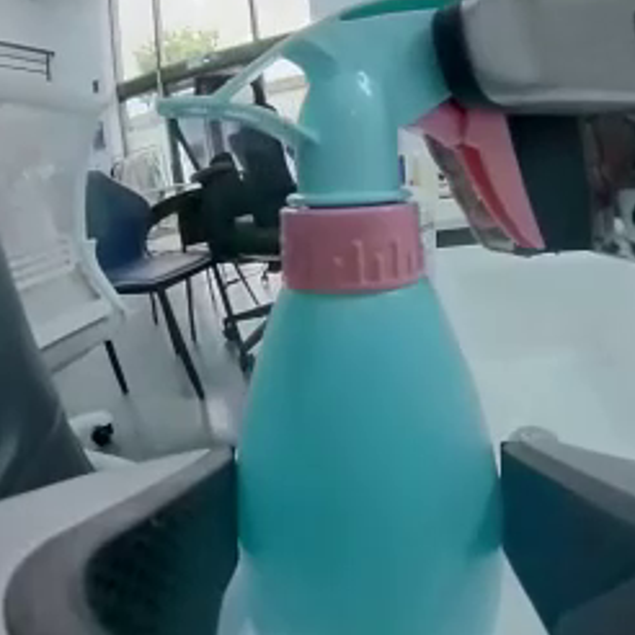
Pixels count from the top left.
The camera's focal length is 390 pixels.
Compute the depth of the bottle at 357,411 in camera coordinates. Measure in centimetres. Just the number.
8.6
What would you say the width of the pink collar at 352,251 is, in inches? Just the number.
0.8
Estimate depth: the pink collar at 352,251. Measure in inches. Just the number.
3.6
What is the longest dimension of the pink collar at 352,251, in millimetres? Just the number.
35
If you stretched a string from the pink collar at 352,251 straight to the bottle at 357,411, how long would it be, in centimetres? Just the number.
3.7
